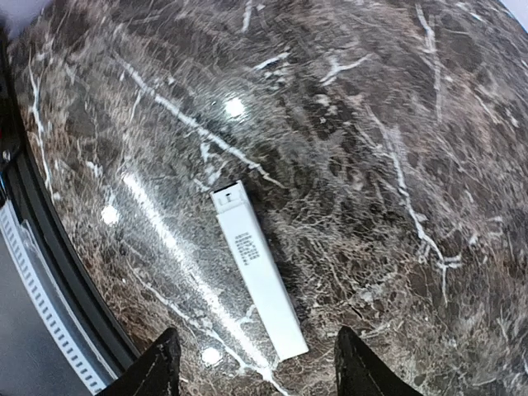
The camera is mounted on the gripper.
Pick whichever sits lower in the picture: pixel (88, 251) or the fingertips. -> The fingertips.
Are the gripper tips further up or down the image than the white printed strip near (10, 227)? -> Down.
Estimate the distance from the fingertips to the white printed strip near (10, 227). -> About 16.5 inches.
